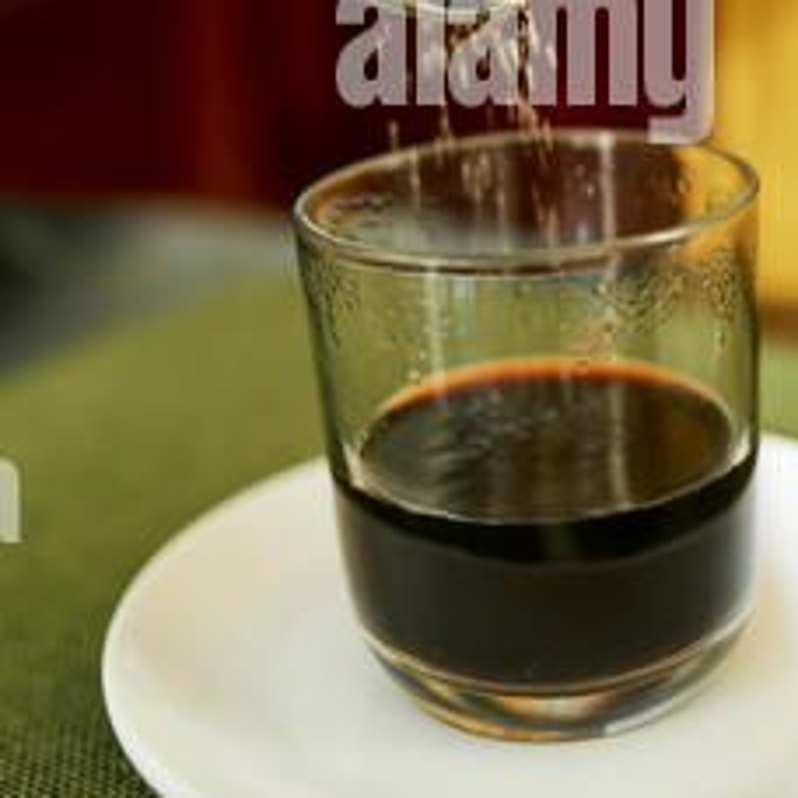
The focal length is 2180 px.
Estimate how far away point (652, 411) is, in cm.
36.0
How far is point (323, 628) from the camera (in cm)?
37.0
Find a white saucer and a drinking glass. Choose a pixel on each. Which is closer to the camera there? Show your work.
White saucer: at (705, 768), depth ~ 32.7 cm
Drinking glass: at (540, 418), depth ~ 36.2 cm
Compare the depths: 32.7 < 36.2
Answer: white saucer
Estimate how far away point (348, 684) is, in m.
0.354
